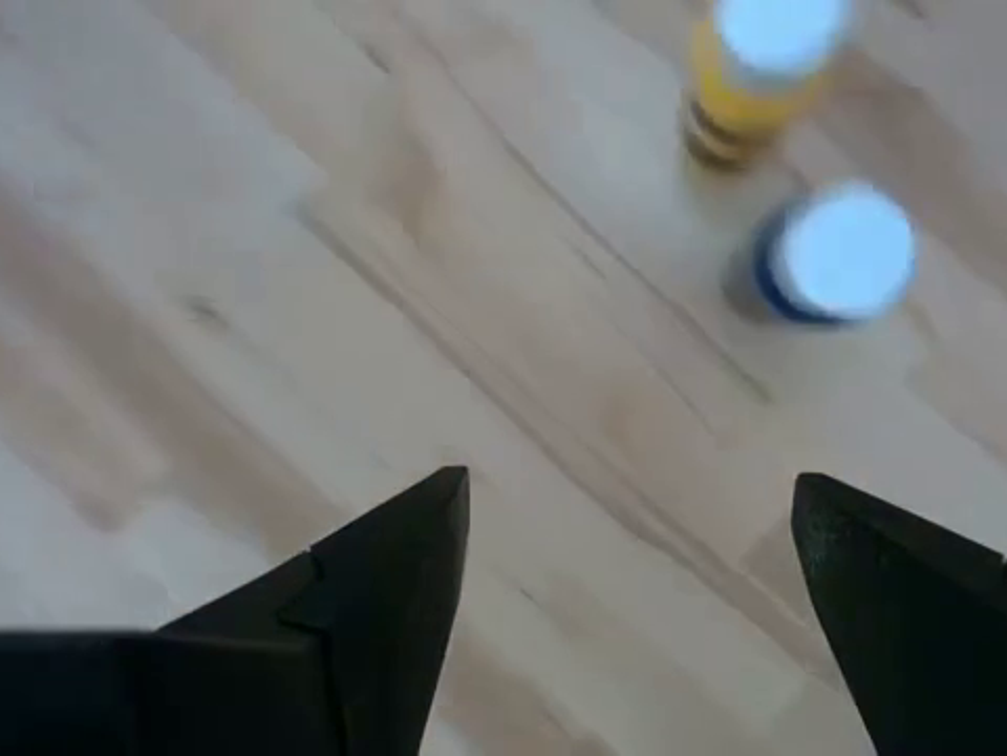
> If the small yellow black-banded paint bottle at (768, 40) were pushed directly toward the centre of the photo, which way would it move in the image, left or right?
left
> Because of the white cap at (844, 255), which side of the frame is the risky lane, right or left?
right
